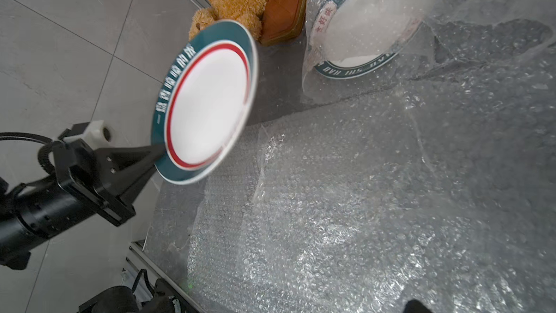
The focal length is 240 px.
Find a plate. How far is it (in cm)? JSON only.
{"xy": [206, 96], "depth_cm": 31.2}
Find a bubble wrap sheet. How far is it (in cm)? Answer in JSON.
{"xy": [448, 192], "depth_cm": 24.4}
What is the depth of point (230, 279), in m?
0.402
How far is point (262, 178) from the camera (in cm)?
41.2
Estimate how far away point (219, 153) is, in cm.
25.3
